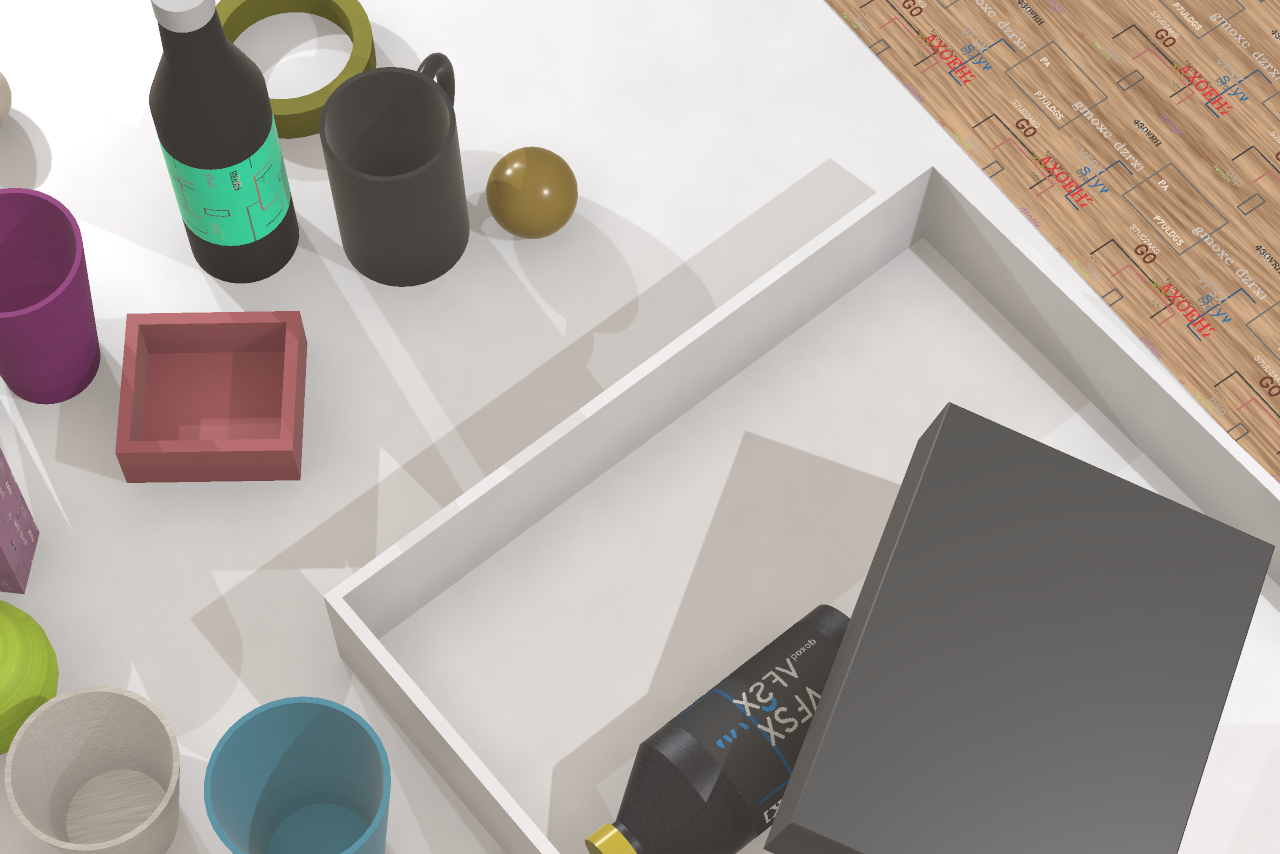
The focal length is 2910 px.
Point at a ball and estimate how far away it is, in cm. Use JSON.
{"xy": [532, 192], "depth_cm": 155.7}
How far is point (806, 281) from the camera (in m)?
1.525
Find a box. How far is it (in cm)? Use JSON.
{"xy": [1024, 662], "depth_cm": 135.6}
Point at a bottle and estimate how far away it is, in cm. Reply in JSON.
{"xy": [727, 751], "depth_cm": 138.0}
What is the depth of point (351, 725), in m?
1.364
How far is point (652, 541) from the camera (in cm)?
150.9
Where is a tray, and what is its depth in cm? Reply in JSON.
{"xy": [212, 397], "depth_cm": 155.2}
